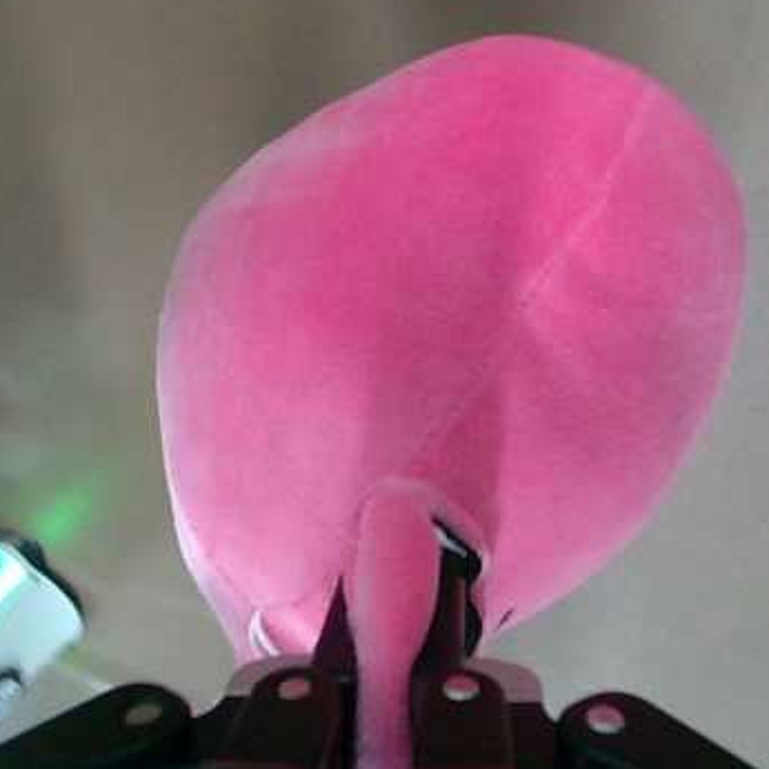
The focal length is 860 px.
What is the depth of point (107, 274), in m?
0.61
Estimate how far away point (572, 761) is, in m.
0.11
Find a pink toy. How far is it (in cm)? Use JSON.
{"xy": [454, 305], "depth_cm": 16.7}
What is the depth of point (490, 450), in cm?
16.3
